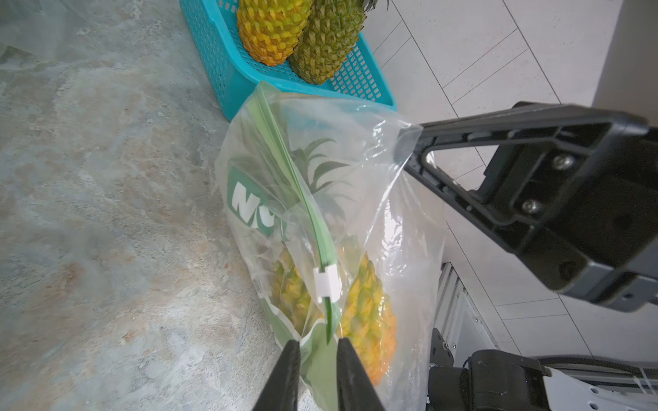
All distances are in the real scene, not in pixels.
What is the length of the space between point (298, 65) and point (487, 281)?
63.7 cm

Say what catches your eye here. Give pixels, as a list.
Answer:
- white slider (326, 283)

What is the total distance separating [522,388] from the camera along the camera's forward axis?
26.9cm

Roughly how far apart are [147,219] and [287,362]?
0.209 m

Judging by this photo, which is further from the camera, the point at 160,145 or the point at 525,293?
the point at 525,293

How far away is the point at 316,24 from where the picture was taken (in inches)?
14.57

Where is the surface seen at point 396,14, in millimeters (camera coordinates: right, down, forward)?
(160, -391, 479)

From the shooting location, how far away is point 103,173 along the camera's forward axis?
207 millimetres

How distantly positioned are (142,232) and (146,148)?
84 millimetres

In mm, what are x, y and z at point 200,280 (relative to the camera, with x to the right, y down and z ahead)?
(-117, 60, 226)

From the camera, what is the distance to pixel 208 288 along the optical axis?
0.228m

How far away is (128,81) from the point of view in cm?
24.8

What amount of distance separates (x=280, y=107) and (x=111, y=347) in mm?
209

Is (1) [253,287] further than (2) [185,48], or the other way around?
(2) [185,48]

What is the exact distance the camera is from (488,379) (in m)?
0.283

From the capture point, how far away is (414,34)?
476 mm

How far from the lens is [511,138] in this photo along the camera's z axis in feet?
0.324

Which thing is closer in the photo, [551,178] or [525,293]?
[551,178]
